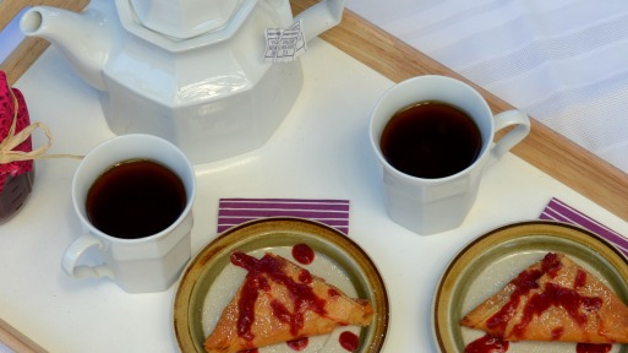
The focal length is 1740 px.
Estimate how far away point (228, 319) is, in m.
1.338
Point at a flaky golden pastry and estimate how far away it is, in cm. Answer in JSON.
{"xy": [282, 307], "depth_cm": 133.4}
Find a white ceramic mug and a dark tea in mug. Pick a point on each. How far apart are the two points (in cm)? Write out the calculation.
White ceramic mug: pixel (457, 186), depth ≈ 131.8 cm
Dark tea in mug: pixel (431, 140), depth ≈ 135.0 cm
Gap in the image plane ≈ 4.0 cm
Depth gap = 135.0 − 131.8 = 3.2 cm
Total distance = √(gap in the image plane² + depth gap²) = √(4.0² + 3.2²) = 5.1 cm
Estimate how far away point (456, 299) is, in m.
1.343
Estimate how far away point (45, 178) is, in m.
1.427
